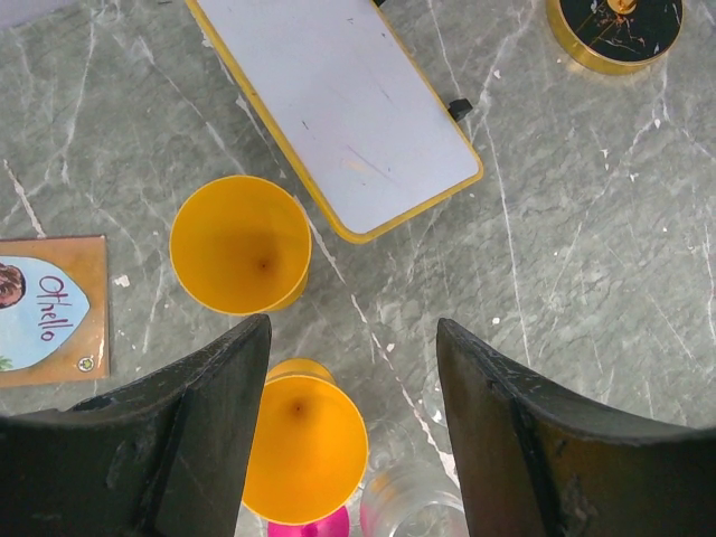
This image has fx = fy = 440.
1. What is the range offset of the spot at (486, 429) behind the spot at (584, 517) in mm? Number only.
37
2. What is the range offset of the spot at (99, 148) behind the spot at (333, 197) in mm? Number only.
115
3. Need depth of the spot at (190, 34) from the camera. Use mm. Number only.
437
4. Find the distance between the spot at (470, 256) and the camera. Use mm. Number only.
447
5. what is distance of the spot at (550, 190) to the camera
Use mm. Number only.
466
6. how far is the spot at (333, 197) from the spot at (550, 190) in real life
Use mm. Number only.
280
